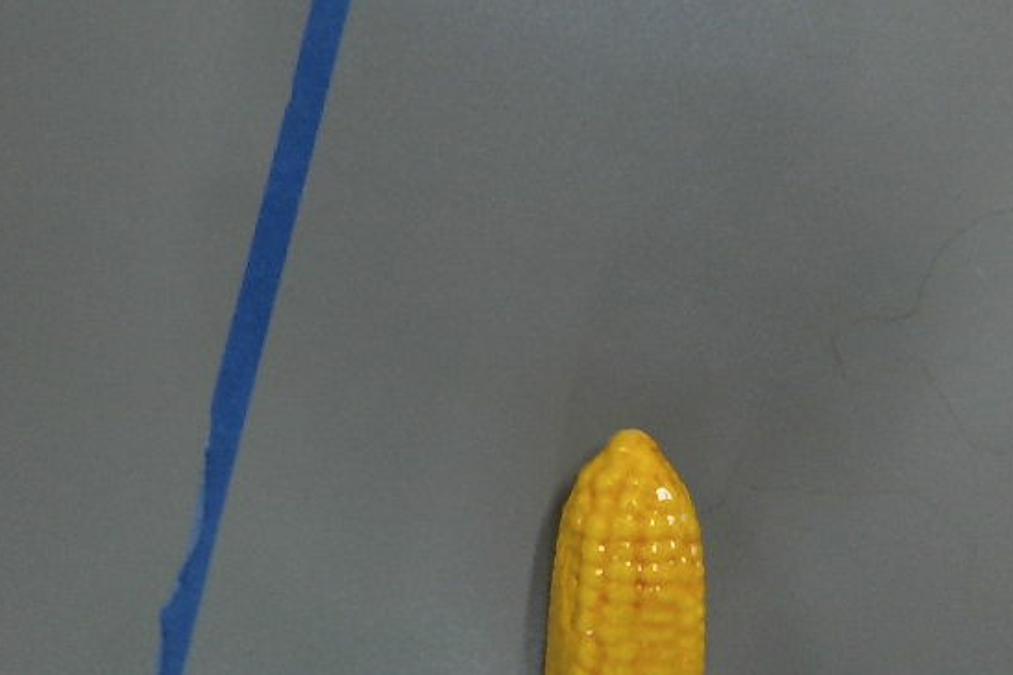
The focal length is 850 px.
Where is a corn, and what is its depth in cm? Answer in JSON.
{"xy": [629, 564], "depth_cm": 19.8}
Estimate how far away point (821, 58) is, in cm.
22.7
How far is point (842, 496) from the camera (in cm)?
23.2
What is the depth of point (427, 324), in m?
0.230
